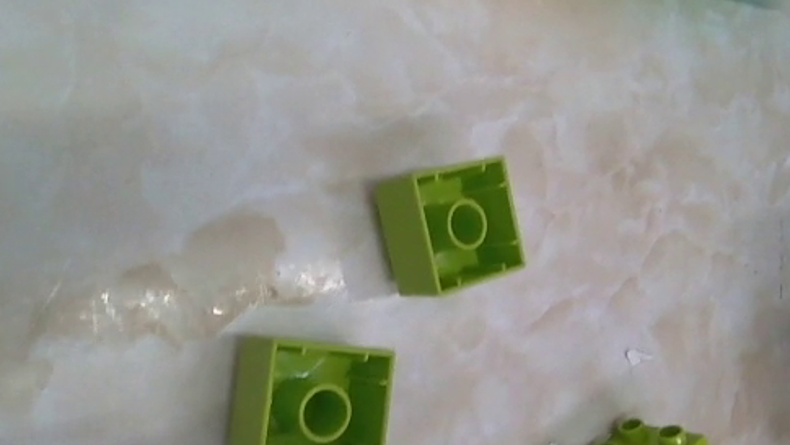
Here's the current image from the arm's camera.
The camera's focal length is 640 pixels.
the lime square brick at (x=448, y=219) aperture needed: 3.6cm
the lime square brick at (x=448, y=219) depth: 16.7cm
